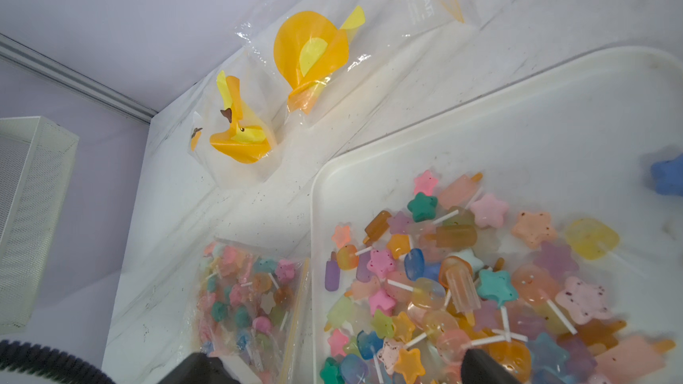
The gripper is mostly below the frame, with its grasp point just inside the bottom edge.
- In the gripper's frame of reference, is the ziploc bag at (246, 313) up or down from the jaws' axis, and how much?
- down 14.7 centimetres
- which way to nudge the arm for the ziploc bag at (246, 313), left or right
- left
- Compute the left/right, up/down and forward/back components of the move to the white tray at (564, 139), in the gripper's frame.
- right 15.5 centimetres, then up 4.8 centimetres, then forward 12.0 centimetres
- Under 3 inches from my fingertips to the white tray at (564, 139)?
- nope
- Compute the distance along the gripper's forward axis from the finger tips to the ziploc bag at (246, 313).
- 16.4 centimetres
